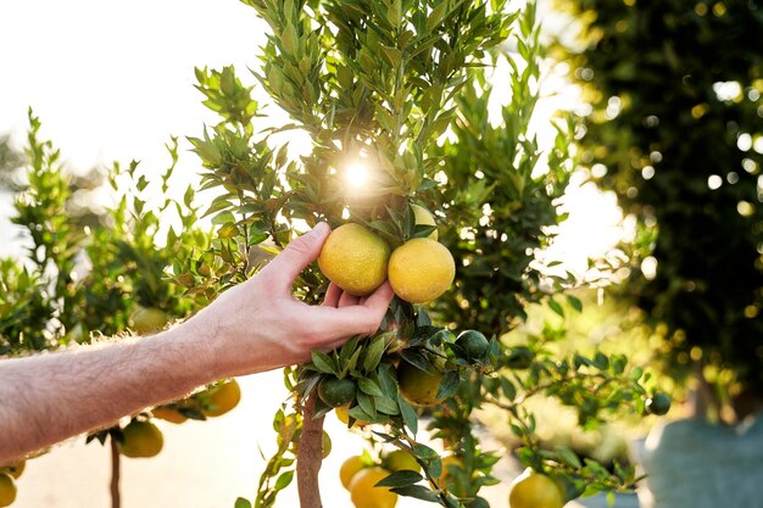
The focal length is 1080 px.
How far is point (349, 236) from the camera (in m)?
0.935
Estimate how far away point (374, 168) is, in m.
0.919
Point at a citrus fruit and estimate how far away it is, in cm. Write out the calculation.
Pixel: (355, 258)
Opposite edges: (329, 234), (379, 285)
Span in pixels = √((379 - 329)² + (285 - 234)²) = 71 px
True span ≈ 6.2 cm
Distance from the camera = focal length · true span / span in pixels = 1080 · 6.2 / 71 = 94.3 cm
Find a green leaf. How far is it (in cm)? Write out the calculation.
Pixel: (400, 479)
Opposite edges: (374, 485), (421, 475)
Span in pixels = √((421 - 374)² + (485 - 475)²) = 48 px
True span ≈ 4.2 cm
Distance from the camera = focal length · true span / span in pixels = 1080 · 4.2 / 48 = 94.5 cm
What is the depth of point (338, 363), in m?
0.925
